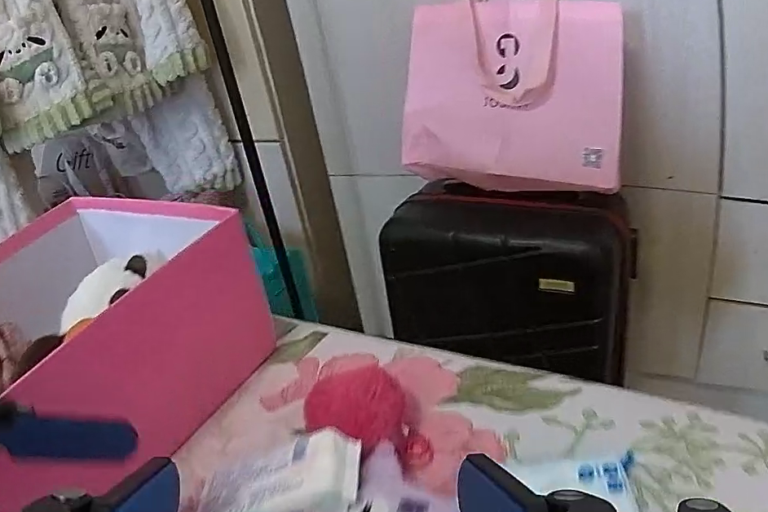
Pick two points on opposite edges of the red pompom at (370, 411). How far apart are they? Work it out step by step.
True span ≈ 5.5 cm
Endpoints: (304, 411), (407, 411)
Span in the image = 407 − 304 = 103 px
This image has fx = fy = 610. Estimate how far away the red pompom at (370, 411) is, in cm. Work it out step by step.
Distance from the camera = focal length × true span ÷ span in the image = 610 × 5.5 ÷ 103 = 32.6 cm
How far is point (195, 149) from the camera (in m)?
1.281
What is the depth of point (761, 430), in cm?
27.6
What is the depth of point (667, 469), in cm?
27.4
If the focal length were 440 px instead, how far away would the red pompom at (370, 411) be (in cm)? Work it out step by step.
Distance from the camera = focal length × true span ÷ span in the image = 440 × 5.5 ÷ 103 = 23.5 cm
